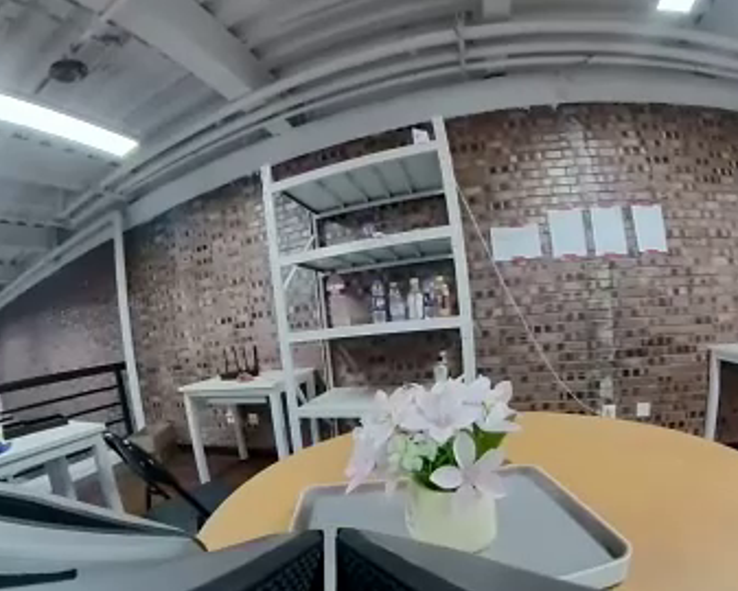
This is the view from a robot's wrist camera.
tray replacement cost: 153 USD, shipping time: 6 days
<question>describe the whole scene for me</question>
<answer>A pot of pale pink and white flowers sits on a grey tray on a round, wood-coloured table, with the dark gripper at the bottom edge. Behind it is a white metal shelf unit holding several bottles, in front of a brick wall with sheets of paper stuck on it. There are white tables off to the sides and a long light on the ceiling.</answer>
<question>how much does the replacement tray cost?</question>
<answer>The replacement tray costs 153 USD.</answer>
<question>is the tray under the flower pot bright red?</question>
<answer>No, it's grey.</answer>
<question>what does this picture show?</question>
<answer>A potted bunch of pale flowers on a grey tray on a round table, in a brick-walled room with a white shelf unit.</answer>
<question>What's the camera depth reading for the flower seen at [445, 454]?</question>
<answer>Seen from the camera, the flower seen at [445, 454] lies at a depth of 0.9 feet.</answer>
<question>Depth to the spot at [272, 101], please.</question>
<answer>The spot at [272, 101] has a depth from the camera of 7.1 feet.</answer>
